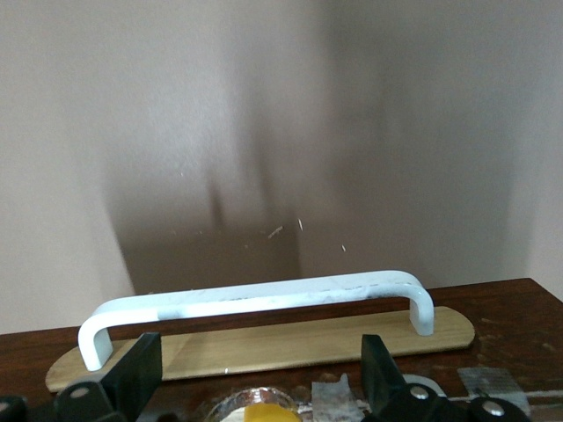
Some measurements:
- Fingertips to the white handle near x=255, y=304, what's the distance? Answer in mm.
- The distance separating the white handle near x=255, y=304 from the fingertips is 19 mm.
